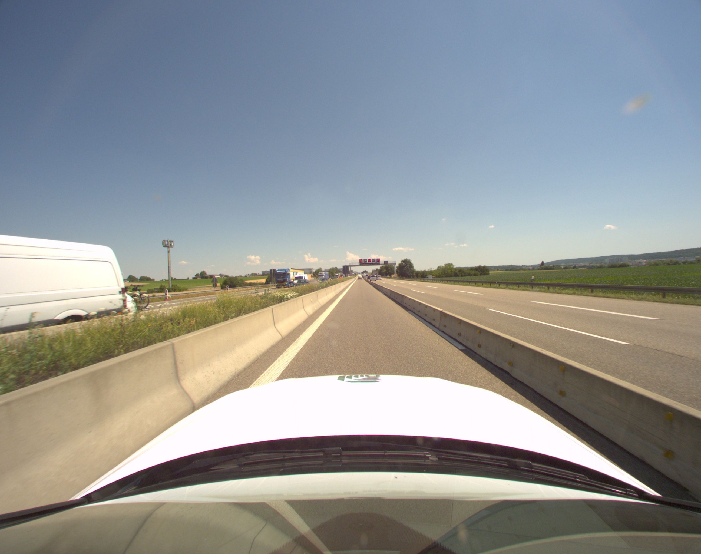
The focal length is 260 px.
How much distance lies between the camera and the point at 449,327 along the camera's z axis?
6698 mm

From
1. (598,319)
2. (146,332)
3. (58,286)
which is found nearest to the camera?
(146,332)

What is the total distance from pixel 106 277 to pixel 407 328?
27.9 ft

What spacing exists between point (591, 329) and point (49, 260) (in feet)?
44.1

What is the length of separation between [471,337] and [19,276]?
30.7ft

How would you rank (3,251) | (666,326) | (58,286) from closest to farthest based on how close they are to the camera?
1. (3,251)
2. (58,286)
3. (666,326)

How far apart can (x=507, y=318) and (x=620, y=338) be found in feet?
10.4

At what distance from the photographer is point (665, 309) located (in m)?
10.4

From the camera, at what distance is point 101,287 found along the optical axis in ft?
23.0

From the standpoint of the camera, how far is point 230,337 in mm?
4399

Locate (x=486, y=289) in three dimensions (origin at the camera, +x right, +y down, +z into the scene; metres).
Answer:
(13.20, 1.40, 26.52)

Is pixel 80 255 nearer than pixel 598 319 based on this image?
Yes

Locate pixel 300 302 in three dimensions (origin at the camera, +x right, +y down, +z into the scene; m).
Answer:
(-2.03, 0.99, 9.75)

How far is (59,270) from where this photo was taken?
20.0 ft

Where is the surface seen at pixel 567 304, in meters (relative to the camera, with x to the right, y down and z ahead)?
(10.26, 1.39, 12.70)

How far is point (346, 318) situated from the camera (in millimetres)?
9751

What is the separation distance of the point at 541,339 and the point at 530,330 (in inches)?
40.7

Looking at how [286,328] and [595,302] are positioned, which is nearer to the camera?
[286,328]

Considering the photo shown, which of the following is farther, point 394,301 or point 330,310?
point 394,301

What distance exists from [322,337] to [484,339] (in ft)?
12.1

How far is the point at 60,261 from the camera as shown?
6.16 meters

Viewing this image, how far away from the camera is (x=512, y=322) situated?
8.47m

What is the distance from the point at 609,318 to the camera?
340 inches
